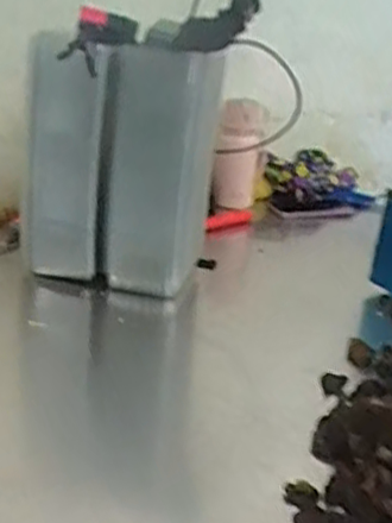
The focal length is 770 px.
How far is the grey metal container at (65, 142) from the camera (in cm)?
114.5
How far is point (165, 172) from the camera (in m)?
1.10
